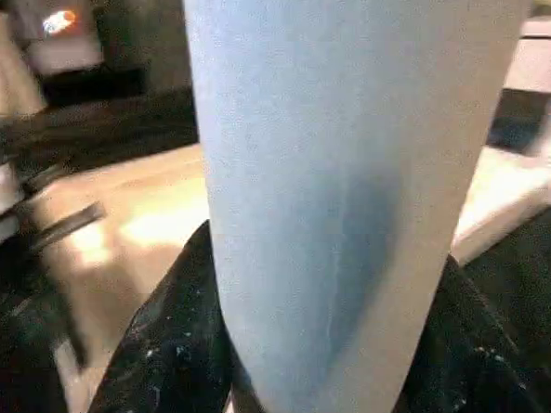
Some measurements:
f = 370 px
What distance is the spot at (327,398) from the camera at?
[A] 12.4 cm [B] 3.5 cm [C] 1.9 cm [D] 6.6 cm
D
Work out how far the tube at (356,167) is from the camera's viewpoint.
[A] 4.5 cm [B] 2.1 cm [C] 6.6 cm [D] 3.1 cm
A
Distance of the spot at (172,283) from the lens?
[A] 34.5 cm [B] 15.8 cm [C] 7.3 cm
C
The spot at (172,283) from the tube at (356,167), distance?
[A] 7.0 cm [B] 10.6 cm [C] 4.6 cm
C
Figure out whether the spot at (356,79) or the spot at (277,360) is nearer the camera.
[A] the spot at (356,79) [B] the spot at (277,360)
A
